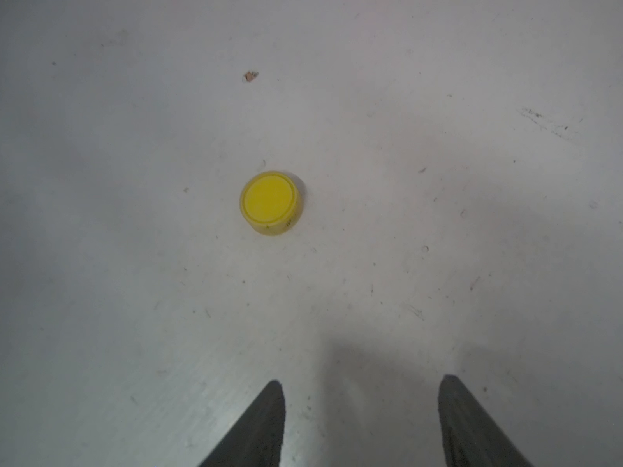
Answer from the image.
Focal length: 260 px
Looking through the camera, the spot at 78,278 is about 16.4 centimeters away.
In this image, the depth of the spot at 152,116 is roughly 20.6 centimeters.
In camera coordinates, the spot at 338,382 has a depth of 11.9 centimeters.
The depth of the spot at 562,400 is 9.9 centimeters.
Between the spot at 44,199 and the spot at 493,295, the object deeper in the scene is the spot at 44,199.
The range from the camera to the spot at 189,68 is 22.2 centimeters.
